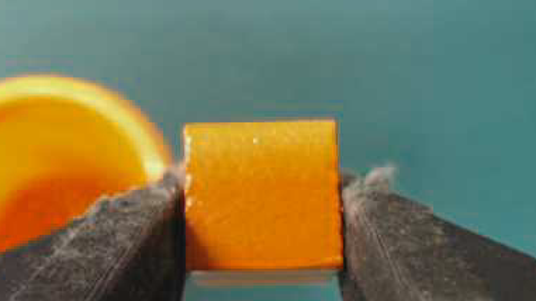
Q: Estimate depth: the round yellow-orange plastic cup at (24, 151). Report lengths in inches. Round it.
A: 10 inches
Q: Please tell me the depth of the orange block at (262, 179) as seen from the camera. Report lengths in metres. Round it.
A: 0.15 metres
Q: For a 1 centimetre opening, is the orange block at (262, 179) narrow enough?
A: Nope
